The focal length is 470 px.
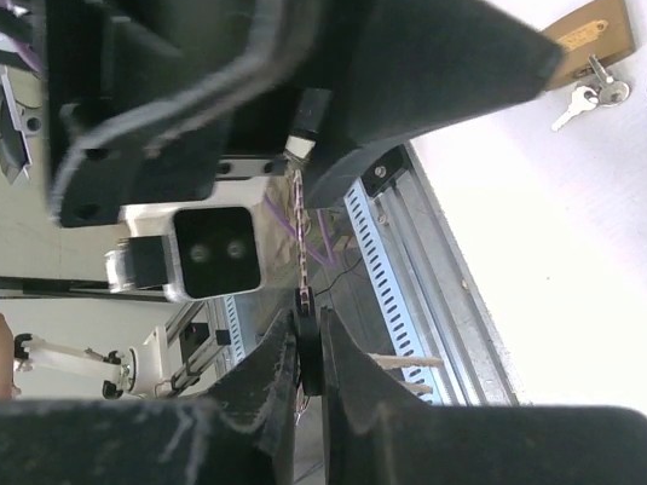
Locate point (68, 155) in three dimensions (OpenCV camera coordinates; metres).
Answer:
(-0.075, -0.025, 0.136)

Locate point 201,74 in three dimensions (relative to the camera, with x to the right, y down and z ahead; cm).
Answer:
(-2.2, -3.0, 8.5)

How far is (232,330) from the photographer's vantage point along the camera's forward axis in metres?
0.845

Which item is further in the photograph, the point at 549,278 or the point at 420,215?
the point at 420,215

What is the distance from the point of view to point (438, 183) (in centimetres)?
50.0

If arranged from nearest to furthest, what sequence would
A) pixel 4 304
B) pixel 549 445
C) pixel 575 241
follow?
pixel 549 445
pixel 575 241
pixel 4 304

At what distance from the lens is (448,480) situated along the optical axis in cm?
3.1

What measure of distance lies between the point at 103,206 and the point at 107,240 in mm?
2687

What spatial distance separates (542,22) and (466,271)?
0.766 feet

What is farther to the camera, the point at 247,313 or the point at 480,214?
the point at 247,313

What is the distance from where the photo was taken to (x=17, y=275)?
7.588 ft

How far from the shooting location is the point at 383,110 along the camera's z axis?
0.154 metres

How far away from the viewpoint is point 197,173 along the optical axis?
178mm

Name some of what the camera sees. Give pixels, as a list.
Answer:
- key (301, 237)

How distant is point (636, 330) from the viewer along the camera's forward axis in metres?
0.338

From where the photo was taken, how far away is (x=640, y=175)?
348 millimetres

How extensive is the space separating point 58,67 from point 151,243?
0.093 meters

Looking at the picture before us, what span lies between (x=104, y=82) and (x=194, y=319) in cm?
90.8
